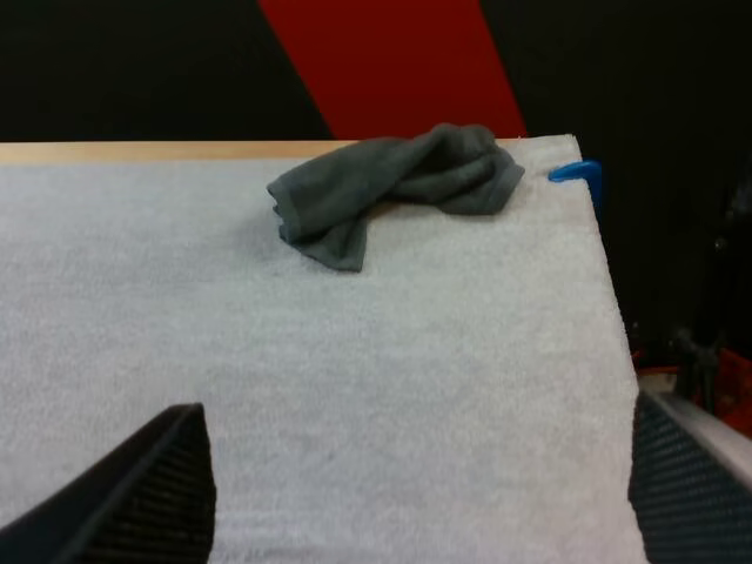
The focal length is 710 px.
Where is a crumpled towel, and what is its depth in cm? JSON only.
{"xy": [387, 188], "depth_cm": 68.2}
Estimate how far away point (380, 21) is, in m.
1.022
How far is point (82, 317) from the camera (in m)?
0.612
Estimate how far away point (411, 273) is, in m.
0.635
